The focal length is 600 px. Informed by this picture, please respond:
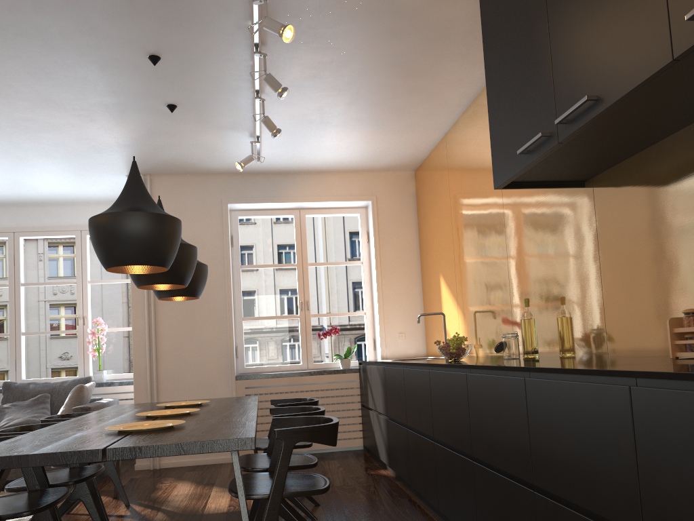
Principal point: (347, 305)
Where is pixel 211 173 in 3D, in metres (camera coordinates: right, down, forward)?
(-1.32, -1.29, 5.85)

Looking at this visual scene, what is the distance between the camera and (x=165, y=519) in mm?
3757

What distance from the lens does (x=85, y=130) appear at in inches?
182

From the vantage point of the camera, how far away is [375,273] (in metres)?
6.05

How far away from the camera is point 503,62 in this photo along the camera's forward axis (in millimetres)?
2765

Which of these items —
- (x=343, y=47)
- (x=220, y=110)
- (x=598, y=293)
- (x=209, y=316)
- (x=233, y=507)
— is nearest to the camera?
(x=598, y=293)

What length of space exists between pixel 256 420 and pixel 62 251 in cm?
6172

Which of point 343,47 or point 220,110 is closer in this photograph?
point 343,47

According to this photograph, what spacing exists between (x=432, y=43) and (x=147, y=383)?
3.90m

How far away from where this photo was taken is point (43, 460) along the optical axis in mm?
2146

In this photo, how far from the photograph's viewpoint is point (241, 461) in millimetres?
3293

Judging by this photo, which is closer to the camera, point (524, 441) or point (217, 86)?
point (524, 441)

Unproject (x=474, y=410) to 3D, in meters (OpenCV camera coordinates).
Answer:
(0.58, 0.47, 2.70)

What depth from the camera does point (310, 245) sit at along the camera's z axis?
188ft

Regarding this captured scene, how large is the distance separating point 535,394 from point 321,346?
178 ft

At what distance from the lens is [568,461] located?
6.18ft

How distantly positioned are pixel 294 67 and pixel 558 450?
9.50 ft

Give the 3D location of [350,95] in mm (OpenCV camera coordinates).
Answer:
(27, -1490, 4263)

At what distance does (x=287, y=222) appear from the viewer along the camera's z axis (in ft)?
189

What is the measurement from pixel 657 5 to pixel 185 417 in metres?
2.72

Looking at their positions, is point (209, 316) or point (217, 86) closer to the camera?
point (217, 86)

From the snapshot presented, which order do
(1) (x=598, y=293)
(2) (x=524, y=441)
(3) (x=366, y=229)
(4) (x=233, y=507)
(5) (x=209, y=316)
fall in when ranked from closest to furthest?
(2) (x=524, y=441) < (1) (x=598, y=293) < (4) (x=233, y=507) < (5) (x=209, y=316) < (3) (x=366, y=229)

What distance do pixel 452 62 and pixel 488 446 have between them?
252 centimetres
